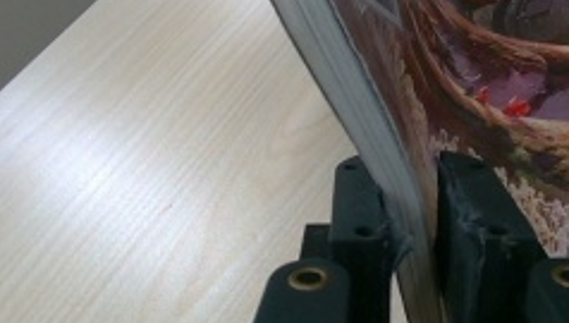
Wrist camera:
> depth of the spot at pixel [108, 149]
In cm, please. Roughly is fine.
31 centimetres
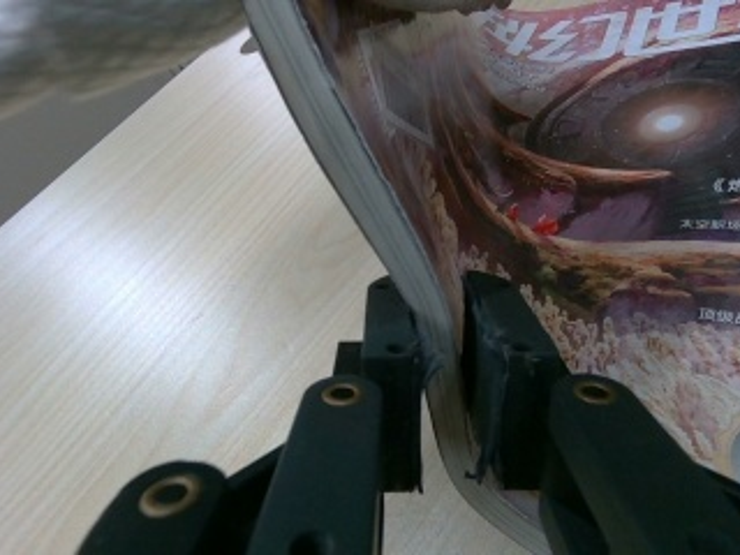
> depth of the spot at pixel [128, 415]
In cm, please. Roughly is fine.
22 centimetres
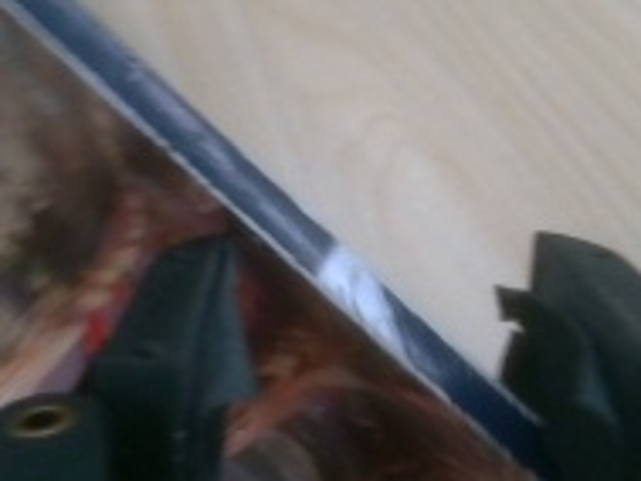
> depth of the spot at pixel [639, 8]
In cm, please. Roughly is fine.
24 centimetres
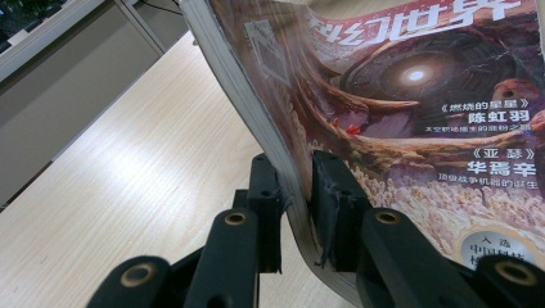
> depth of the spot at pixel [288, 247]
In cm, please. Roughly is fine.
17 centimetres
